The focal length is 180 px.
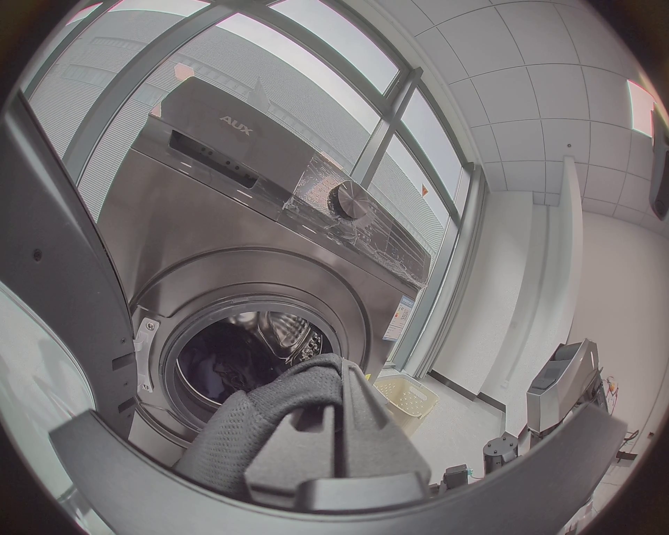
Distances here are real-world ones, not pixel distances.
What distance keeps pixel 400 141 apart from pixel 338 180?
155.0 cm

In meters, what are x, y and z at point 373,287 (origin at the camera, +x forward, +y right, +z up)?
(0.333, 0.073, -0.039)

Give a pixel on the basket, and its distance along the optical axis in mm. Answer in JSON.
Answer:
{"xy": [409, 400], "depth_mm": 795}

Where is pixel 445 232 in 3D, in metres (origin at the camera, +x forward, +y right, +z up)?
(2.040, 1.398, 0.435)

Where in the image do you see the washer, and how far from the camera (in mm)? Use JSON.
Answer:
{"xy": [209, 216], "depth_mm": 181}

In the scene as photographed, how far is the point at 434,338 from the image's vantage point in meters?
1.79

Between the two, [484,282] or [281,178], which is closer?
[281,178]

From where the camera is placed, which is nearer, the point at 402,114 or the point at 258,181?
the point at 258,181

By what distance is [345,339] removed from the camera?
34.0 cm

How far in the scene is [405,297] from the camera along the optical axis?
1.297 ft

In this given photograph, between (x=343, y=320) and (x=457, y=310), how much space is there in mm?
2394

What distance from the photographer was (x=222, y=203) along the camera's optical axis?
0.18 meters

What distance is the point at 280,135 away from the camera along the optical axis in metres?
0.20

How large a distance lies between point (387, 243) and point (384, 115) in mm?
1482

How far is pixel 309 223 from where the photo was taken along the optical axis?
242mm

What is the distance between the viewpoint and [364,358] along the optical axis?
37.5 cm

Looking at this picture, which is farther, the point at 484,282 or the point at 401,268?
the point at 484,282

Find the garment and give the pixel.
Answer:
(257,417)

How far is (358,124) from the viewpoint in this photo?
1.13 metres

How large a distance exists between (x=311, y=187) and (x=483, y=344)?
2545 millimetres
